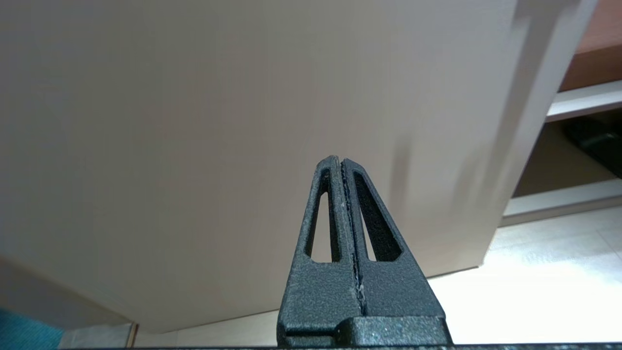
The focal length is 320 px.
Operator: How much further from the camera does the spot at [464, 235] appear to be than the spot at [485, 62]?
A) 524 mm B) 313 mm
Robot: B
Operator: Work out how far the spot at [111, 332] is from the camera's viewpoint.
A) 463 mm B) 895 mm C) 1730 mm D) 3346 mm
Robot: B
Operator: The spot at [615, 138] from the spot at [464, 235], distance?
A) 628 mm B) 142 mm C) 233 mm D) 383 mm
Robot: A
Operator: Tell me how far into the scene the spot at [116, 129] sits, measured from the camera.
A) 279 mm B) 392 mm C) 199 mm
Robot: B
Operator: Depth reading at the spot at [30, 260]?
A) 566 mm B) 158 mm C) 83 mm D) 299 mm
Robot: A
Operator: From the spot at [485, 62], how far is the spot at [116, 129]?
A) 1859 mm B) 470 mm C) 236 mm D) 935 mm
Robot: B
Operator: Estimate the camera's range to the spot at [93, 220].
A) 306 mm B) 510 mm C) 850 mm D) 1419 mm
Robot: B
